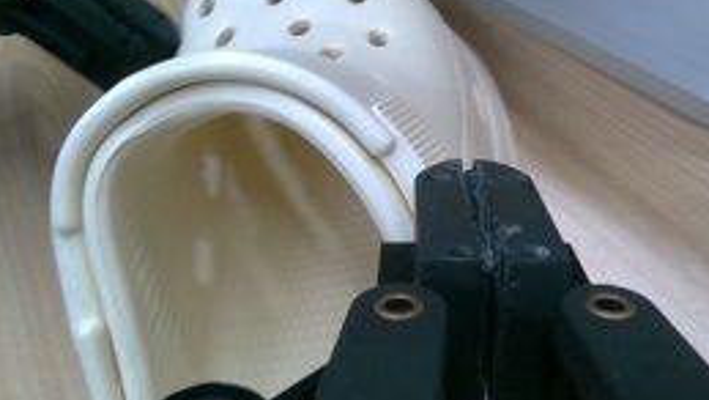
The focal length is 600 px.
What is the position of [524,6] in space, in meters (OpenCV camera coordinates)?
(0.066, -0.075, 0.222)

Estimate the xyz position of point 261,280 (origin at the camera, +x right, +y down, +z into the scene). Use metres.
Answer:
(-0.029, 0.026, 0.195)

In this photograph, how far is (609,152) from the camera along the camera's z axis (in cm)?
19.0

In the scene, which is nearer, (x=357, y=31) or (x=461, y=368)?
(x=461, y=368)

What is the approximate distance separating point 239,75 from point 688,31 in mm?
158

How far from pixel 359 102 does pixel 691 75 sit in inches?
5.04

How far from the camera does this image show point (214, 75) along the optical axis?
0.114 metres

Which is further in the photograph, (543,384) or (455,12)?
(455,12)

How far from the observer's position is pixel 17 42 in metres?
0.363

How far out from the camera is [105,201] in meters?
0.125

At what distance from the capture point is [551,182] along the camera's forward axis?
19.3cm

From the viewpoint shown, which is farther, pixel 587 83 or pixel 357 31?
pixel 587 83

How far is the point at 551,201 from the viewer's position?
0.622 feet

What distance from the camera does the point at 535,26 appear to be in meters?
0.222

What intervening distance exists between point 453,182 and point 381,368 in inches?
1.85

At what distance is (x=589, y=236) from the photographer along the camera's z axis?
179 mm

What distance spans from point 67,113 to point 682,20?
28.2 centimetres

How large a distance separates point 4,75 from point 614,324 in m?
0.371

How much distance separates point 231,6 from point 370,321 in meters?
0.147

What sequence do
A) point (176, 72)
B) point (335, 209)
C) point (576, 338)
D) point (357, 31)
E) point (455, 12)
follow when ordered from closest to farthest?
point (576, 338) < point (176, 72) < point (357, 31) < point (335, 209) < point (455, 12)

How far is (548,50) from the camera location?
0.220 meters

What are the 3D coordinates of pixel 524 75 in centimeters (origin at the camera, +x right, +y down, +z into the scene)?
(6.4, -4.7, 21.9)

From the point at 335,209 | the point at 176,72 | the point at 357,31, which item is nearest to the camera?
the point at 176,72
